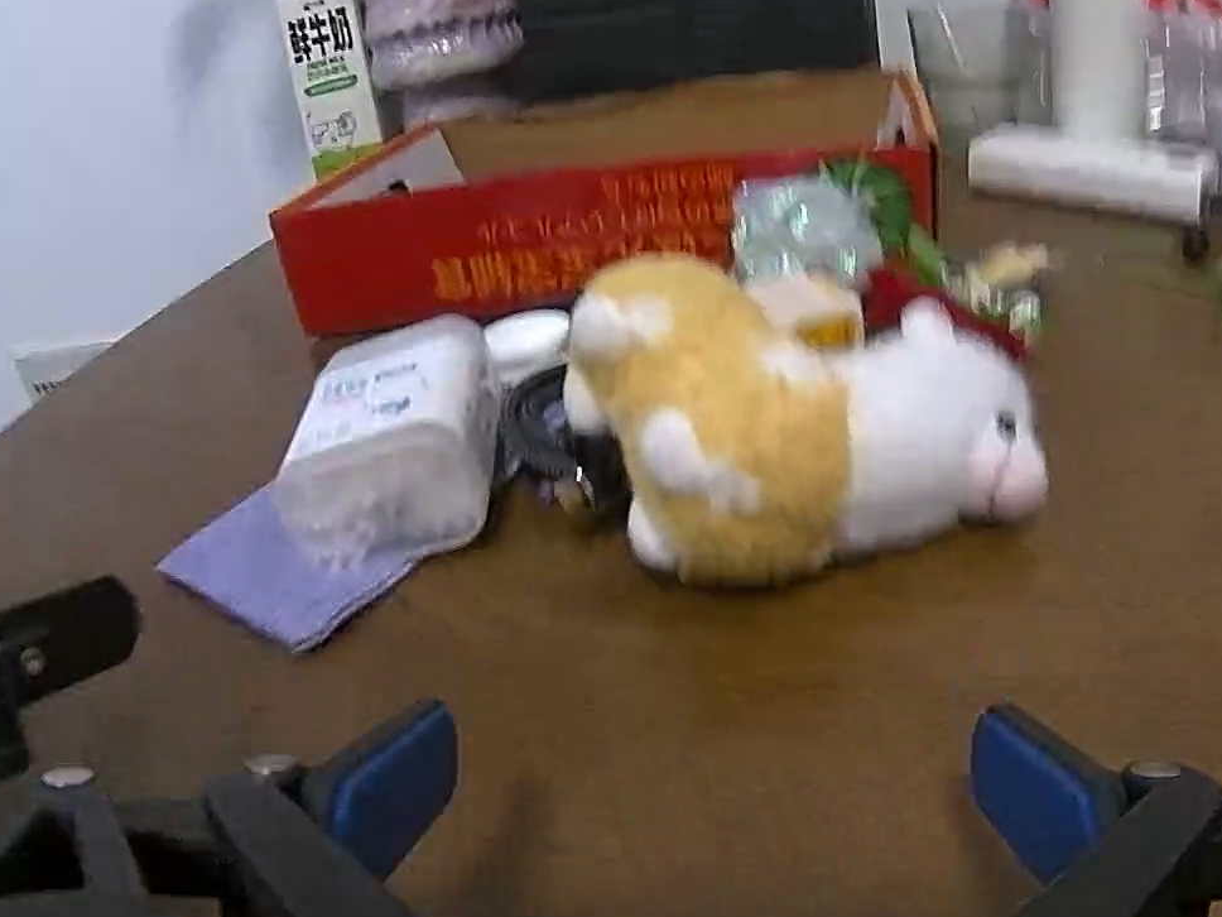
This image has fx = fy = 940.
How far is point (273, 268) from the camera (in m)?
0.624
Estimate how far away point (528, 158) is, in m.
0.627
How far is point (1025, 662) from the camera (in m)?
0.220
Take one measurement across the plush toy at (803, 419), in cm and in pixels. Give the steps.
Actual size ≈ 13.4 cm
Opposite edges: (569, 419), (1038, 419)
Apparent size = 1038 − 569 = 469 px
